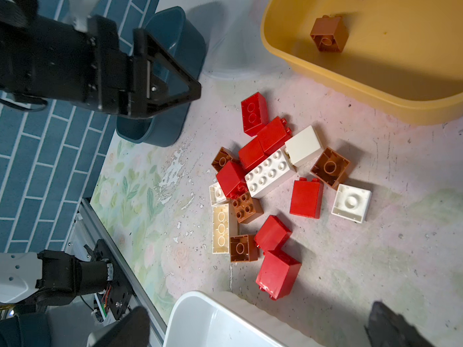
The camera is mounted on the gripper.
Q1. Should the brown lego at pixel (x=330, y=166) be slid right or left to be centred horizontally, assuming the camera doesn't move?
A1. left

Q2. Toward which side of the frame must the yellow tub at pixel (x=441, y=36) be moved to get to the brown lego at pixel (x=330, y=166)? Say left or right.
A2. left

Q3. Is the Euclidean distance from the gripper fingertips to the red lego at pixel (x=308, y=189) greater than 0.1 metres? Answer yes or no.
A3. Yes

